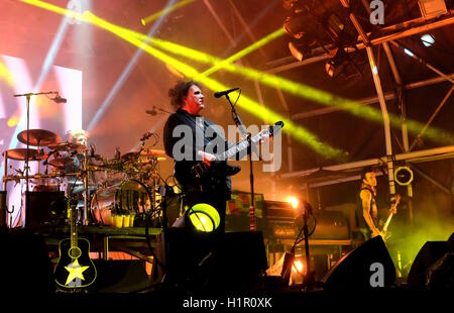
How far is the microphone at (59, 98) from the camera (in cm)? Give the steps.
Edge pixels: (55, 95), (66, 102)
Real size parallel to the image plane ≈ 22.6 cm
Apparent size = √((66 - 55)² + (102 - 95)²) = 13 px
Focal length ≈ 500 px
Distance from the camera = focal length · real size / apparent size = 500 · 22.6 / 13 = 869.2 cm
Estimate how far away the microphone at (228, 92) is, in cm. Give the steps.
Edge pixels: (213, 95), (240, 89)
Real size parallel to the image plane ≈ 22.7 cm
Apparent size = √((240 - 213)² + (95 - 89)²) = 28 px
Distance from the camera = focal length · real size / apparent size = 500 · 22.7 / 28 = 405.4 cm
